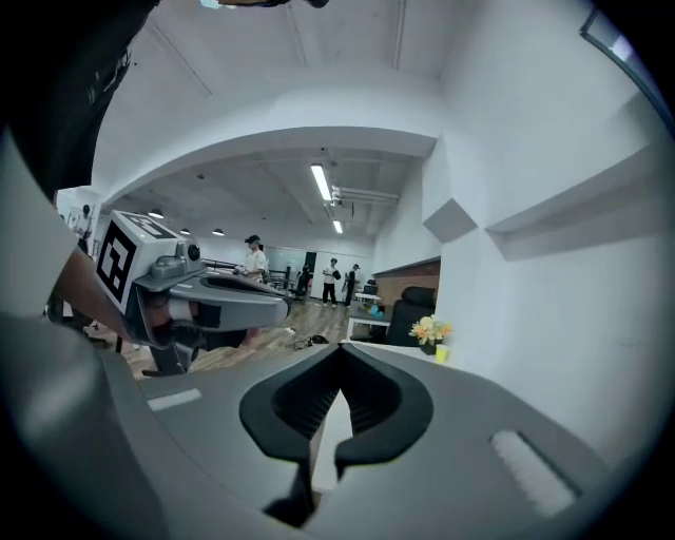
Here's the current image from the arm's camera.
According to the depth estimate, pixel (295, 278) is 17.7 feet from the camera.
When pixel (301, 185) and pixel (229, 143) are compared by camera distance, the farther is pixel (301, 185).
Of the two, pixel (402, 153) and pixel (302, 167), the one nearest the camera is pixel (402, 153).
